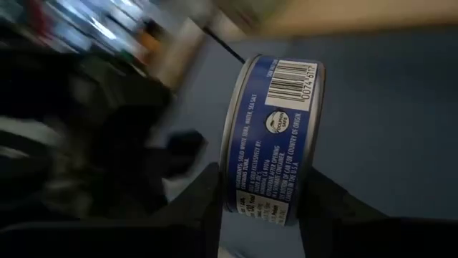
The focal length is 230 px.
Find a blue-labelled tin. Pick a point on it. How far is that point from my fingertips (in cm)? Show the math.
Where the fingertips would meet: pixel (252, 170), depth ≈ 10.9 cm
Blue-labelled tin: pixel (272, 155), depth ≈ 9.3 cm
Ahead = object depth − fingertip depth = 9.3 − 10.9 = -1.6 cm
Right of the fingertips ≈ 0.6 cm
Down from the fingertips ≈ -0.9 cm
Distance = √(ahead² + right² + down²) = √((-1.6)² + 0.6² + (-0.9)²) = 1.9 cm
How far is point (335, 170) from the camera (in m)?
0.288
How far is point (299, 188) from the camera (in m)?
0.082
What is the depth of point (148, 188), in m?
0.199
